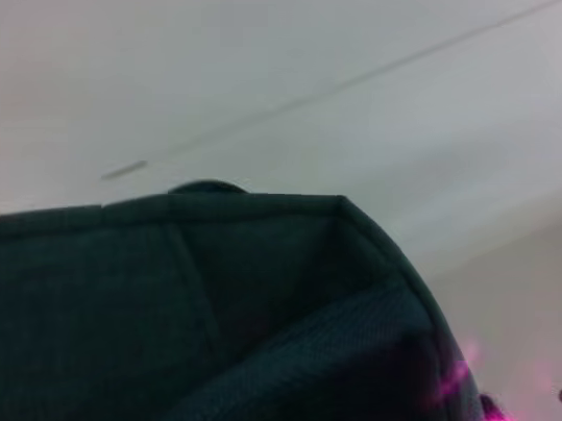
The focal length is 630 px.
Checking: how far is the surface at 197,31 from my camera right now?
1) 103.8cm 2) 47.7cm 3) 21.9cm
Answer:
2)
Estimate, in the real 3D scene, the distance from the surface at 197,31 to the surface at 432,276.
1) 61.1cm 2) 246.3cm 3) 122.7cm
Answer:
3)
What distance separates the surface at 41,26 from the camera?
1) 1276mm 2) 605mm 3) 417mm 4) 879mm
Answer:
3)
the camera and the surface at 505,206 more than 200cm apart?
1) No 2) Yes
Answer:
1)
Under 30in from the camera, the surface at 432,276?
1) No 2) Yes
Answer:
1)
